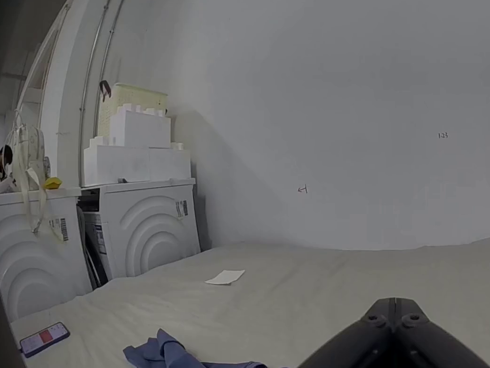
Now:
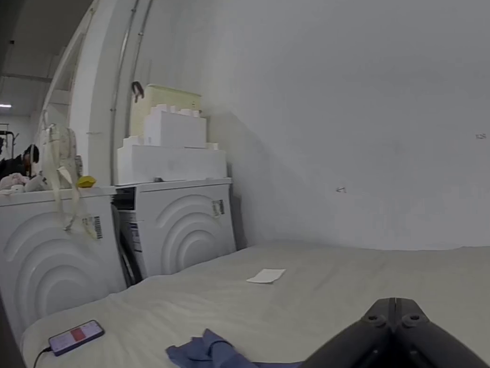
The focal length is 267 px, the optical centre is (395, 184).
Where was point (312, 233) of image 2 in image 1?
[275, 234]
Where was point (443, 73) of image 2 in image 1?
[406, 71]
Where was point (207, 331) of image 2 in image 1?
[161, 331]
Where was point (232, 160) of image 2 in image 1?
[196, 160]
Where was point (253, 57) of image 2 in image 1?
[219, 55]
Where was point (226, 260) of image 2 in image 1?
[189, 261]
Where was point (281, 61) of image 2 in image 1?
[246, 60]
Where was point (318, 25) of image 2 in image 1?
[283, 23]
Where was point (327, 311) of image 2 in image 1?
[280, 312]
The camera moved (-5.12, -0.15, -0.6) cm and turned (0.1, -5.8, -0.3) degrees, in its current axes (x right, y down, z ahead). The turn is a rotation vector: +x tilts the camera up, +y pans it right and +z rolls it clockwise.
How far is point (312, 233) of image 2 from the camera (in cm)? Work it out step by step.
In image 1: (275, 234)
Lens distortion: too large to triangulate
Depth ≈ 125.7 cm
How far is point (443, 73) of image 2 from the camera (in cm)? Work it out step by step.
In image 1: (406, 71)
Lens distortion: too large to triangulate
Depth ≈ 110.8 cm
